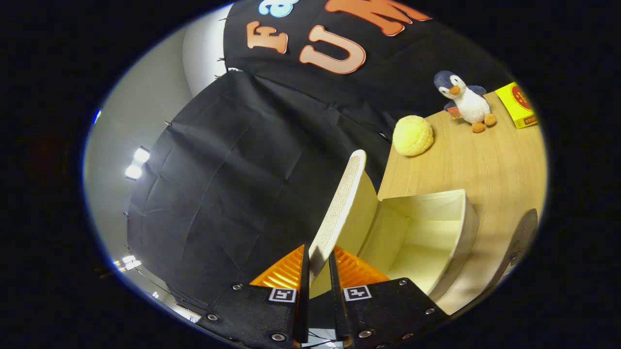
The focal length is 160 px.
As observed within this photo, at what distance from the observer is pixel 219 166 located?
75.7 centimetres

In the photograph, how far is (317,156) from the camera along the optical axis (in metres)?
0.913

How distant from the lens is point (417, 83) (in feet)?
1.486

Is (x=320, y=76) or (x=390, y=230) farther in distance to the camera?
(x=320, y=76)

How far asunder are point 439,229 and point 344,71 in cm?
84.6

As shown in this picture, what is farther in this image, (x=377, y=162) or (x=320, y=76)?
(x=377, y=162)

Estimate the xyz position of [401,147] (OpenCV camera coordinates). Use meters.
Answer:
(0.306, -0.138, 0.504)

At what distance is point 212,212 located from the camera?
2.303 feet

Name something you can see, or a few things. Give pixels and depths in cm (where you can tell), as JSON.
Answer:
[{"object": "penguin plush toy", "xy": [465, 101]}, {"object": "cream storage box", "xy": [461, 227]}, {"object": "wooden table", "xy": [485, 160]}, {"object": "yellow round plush bun", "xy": [412, 136], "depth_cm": 44.5}, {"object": "yellow carton", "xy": [522, 104]}, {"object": "black cloth wall", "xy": [242, 169], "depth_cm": 79.2}]

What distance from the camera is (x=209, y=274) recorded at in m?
0.612

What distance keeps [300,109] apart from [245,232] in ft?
2.907

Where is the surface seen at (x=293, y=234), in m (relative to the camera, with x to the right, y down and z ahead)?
(-0.123, 0.328, 0.803)

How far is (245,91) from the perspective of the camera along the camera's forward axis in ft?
2.801

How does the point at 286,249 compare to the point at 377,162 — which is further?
the point at 377,162

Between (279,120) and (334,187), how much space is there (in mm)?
560

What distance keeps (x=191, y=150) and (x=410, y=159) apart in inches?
44.70

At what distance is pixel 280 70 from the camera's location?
74.9 centimetres

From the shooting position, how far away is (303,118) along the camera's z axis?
36.21 inches
